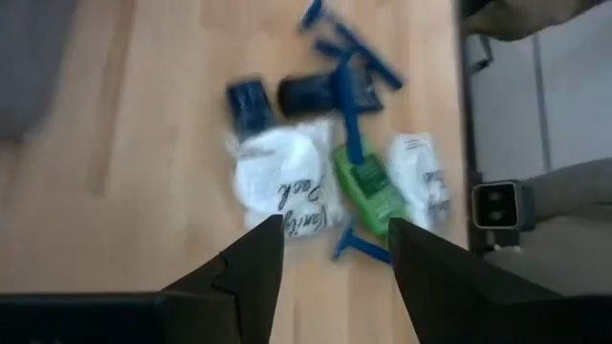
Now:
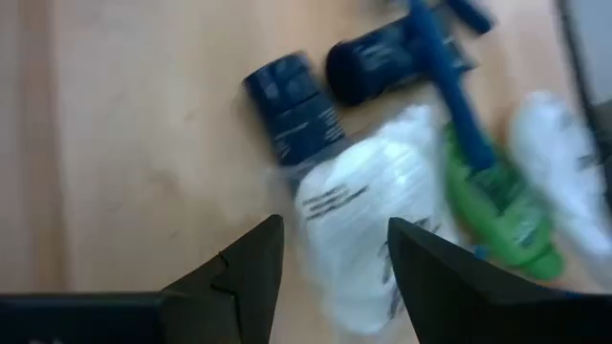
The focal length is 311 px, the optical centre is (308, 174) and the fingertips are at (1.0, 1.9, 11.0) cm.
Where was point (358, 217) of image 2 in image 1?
[268, 167]
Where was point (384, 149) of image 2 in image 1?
[292, 135]
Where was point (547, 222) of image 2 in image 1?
[398, 208]
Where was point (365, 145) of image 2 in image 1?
[281, 131]
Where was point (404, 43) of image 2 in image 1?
[330, 86]
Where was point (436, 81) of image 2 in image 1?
[342, 110]
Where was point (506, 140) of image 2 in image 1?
[382, 153]
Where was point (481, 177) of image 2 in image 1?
[360, 171]
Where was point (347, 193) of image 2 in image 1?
[262, 151]
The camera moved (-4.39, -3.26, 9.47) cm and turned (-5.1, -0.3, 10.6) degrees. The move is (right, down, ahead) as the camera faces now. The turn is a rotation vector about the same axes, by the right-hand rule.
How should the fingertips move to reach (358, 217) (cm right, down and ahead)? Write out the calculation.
Same point in image 1: (268, 167)
Lens distortion: small
With the camera's turn undone = (268, 167) rotated by (5.1, 0.3, -10.6) degrees = (266, 147)
Parallax in x = 266 - 358 = -92 px
Pixels from centre = 266 - 308 = -42 px
Depth = (focal length × move right - pixels from centre × move ahead) / parallax = (311 × (-4.39) - (-42) × 9.47) / (-92) = (-1365.29 - (-397.74)) / (-92) = -967.55 / (-92) = 10.5 cm
Right of the camera = (x - centre x) × depth / focal length = (358 - 308) × 10.5 / 311 = 1.7 cm
Down from the camera = (y - centre y) × depth / focal length = (217 - 174) × 10.5 / 311 = 1.5 cm
Offset = (right, down, depth) - fingertips = (1.7, 1.5, 10.5) - (1.0, 1.9, 11.0) = (0.7, -0.4, -0.5) cm
Would the fingertips close on that exact spot? yes
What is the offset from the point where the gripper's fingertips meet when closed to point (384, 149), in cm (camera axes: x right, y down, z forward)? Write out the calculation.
Same point in image 1: (292, 135)
Lens distortion: small
With the camera's turn undone = (292, 135) rotated by (5.1, 0.3, -10.6) degrees = (284, 110)
Parallax in x = 284 - 384 = -100 px
Pixels from centre = 284 - 308 = -24 px
Depth = (focal length × move right - pixels from centre × move ahead) / parallax = (311 × (-4.39) - (-24) × 9.47) / (-100) = (-1365.29 - (-227.28)) / (-100) = -1138.01 / (-100) = 11.4 cm
Right of the camera = (x - centre x) × depth / focal length = (384 - 308) × 11.4 / 311 = 2.8 cm
Down from the camera = (y - centre y) × depth / focal length = (149 - 174) × 11.4 / 311 = -0.9 cm
Offset = (right, down, depth) - fingertips = (2.8, -0.9, 11.4) - (1.0, 1.9, 11.0) = (1.8, -2.8, 0.4) cm
Would the fingertips close on that exact spot? no
